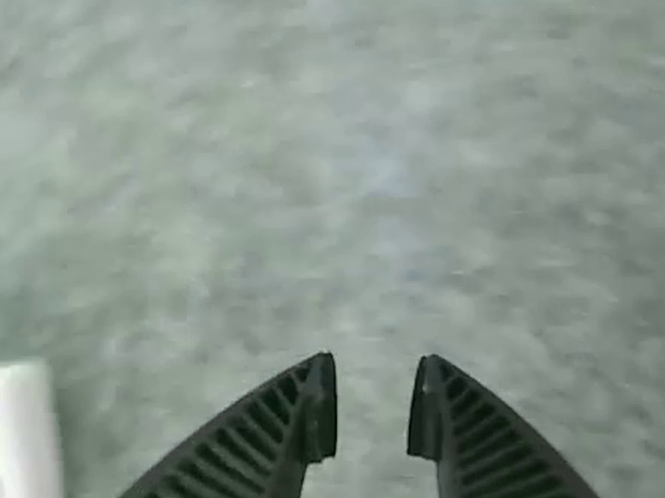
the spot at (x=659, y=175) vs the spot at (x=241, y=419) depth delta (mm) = 96
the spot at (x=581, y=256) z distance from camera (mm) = 203
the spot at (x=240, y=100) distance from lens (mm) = 220
